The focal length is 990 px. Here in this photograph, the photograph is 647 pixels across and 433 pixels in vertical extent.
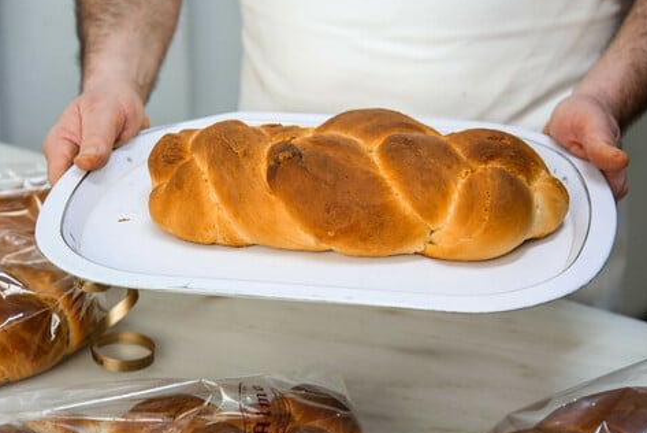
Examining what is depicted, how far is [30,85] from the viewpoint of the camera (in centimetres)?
244

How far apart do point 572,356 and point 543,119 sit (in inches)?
15.5

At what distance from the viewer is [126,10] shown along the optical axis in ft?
4.23

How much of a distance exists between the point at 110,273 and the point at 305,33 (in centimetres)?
61

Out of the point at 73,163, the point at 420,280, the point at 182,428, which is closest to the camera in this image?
the point at 182,428

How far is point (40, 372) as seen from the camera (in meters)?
0.89

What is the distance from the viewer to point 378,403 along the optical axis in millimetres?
869

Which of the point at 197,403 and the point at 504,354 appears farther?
the point at 504,354

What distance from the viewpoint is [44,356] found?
2.89ft

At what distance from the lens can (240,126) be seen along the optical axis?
932mm

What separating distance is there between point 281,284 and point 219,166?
228 mm

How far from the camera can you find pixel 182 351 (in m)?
0.96

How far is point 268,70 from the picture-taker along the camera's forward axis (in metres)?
1.32

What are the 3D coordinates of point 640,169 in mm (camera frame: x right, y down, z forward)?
(627, -93, 1965)

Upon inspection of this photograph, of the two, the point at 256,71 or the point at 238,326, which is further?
the point at 256,71

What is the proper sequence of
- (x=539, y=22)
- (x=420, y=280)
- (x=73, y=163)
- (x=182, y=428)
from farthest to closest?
(x=539, y=22) → (x=73, y=163) → (x=420, y=280) → (x=182, y=428)

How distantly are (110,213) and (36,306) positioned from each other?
0.11 meters

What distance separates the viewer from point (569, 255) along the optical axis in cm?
82

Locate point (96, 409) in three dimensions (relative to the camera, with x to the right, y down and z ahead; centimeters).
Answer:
(-16, 13, 68)

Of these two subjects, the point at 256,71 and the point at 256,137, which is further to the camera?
the point at 256,71

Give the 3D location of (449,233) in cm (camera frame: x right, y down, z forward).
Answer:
(10, 1, 83)

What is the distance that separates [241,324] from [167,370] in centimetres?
11

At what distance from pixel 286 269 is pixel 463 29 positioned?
1.65ft
